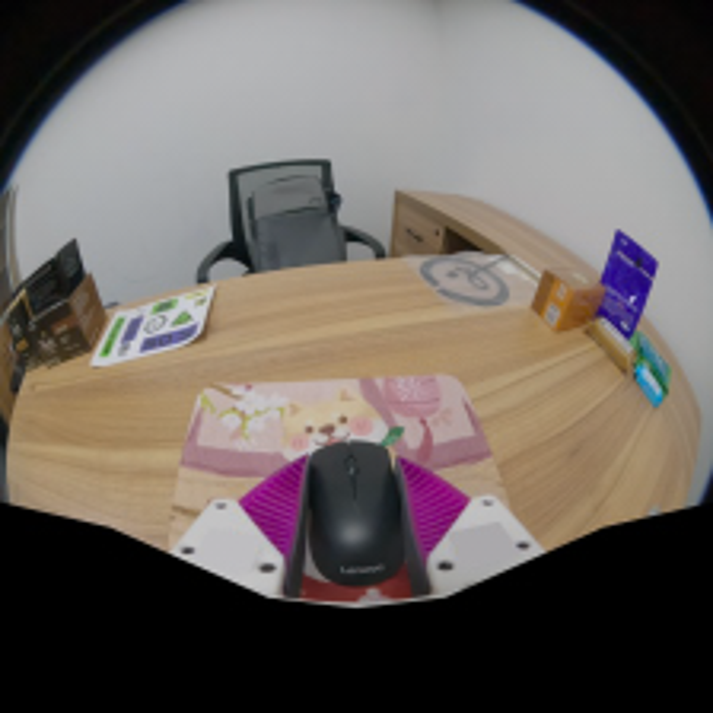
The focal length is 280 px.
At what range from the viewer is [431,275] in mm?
431

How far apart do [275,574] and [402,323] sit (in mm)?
303

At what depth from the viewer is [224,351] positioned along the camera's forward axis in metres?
0.280

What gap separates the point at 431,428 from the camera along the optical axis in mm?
221

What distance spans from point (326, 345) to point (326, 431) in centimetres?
10.8

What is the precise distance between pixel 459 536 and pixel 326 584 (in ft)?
0.366

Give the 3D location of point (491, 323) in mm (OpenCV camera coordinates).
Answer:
(183, -43, 346)

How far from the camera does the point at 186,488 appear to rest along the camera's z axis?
163 millimetres

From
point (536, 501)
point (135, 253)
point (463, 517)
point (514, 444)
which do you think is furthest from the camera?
point (135, 253)

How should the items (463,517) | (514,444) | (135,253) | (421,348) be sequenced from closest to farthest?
(463,517) → (514,444) → (421,348) → (135,253)

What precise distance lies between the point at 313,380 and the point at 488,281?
356mm

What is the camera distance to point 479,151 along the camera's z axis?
1025mm

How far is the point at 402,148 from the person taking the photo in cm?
121.1

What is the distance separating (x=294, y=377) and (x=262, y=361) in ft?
0.138

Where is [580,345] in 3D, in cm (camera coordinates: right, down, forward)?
(34.9, -1.5, 32.7)

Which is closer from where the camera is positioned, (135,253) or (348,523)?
(348,523)

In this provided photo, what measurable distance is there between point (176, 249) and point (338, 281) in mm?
1349

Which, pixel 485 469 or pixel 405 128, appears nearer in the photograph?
pixel 485 469

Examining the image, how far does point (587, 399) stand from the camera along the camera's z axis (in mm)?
250

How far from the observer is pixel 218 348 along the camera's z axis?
28.3 cm

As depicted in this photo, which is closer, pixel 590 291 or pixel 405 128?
pixel 590 291

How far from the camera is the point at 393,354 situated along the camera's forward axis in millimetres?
290

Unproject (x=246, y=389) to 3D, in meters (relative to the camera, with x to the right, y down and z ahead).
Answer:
(-0.101, 0.032, 0.241)
